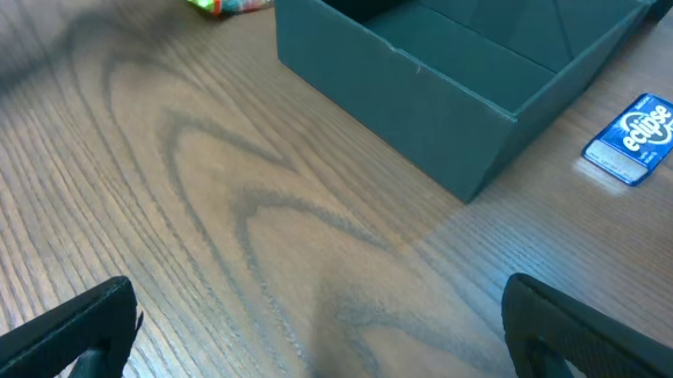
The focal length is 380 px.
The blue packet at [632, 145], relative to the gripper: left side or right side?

That's right.

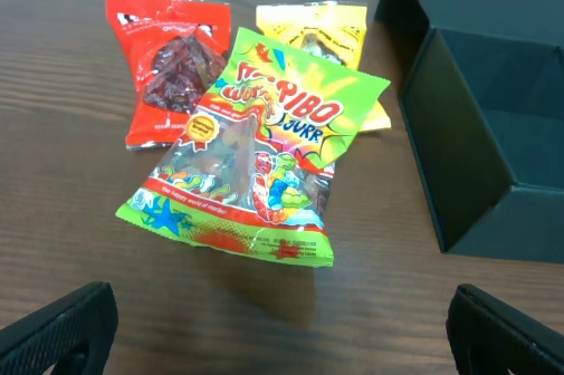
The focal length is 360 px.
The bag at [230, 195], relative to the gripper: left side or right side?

That's left.

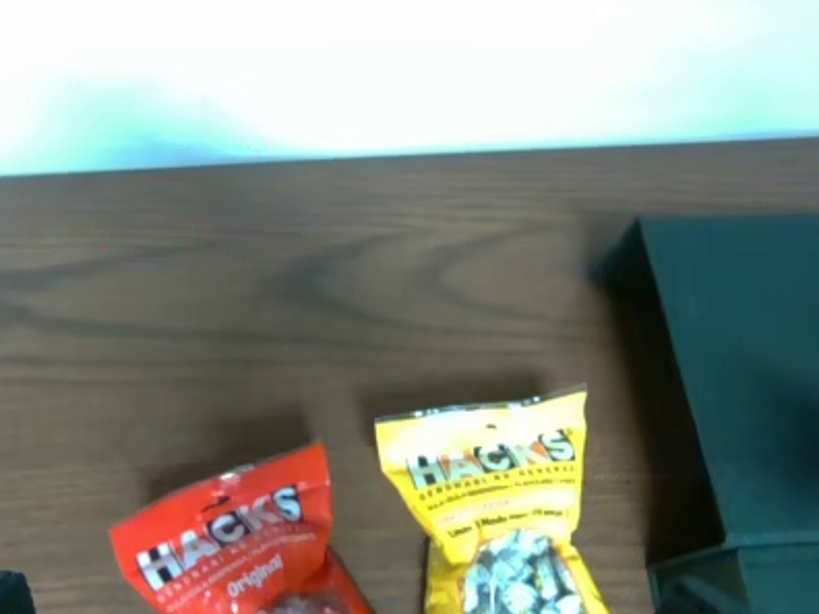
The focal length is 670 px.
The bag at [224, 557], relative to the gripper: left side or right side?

That's left.

